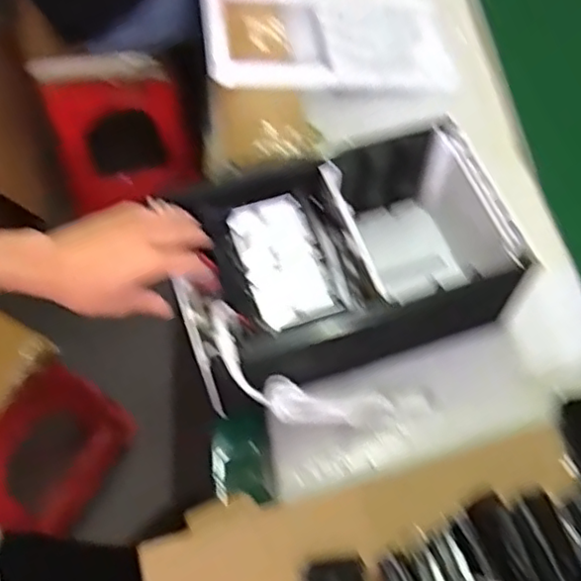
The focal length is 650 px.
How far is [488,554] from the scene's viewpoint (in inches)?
23.10

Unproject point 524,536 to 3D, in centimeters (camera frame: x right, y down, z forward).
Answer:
(21.7, 22.9, 58.3)

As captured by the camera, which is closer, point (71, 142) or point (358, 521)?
point (358, 521)

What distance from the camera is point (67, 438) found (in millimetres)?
1320

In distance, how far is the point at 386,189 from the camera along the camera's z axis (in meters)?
0.807

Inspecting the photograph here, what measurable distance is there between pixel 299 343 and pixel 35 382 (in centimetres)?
65.3

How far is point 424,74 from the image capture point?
0.963 meters

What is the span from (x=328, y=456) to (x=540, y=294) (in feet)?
1.017

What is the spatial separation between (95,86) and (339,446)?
3.585 feet

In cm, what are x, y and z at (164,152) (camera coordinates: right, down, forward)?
(-30.0, -32.8, 157.2)

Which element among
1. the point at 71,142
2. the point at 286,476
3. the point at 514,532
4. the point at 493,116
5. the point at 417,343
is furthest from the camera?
the point at 71,142

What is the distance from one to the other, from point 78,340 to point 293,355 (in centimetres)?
132.1

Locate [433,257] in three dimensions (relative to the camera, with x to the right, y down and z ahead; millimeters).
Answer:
(181, -41, 817)

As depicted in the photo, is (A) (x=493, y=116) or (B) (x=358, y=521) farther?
(A) (x=493, y=116)

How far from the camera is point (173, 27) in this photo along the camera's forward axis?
1.415 meters

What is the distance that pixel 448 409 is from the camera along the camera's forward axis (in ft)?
2.304

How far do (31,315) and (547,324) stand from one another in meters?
1.364

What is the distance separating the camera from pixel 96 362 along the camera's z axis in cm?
182.7

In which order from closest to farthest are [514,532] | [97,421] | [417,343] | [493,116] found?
[514,532]
[417,343]
[493,116]
[97,421]

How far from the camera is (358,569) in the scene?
0.610 metres

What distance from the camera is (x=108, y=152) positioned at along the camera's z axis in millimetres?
1542

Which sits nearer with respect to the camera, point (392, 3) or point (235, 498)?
point (235, 498)

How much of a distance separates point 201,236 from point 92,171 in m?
1.016
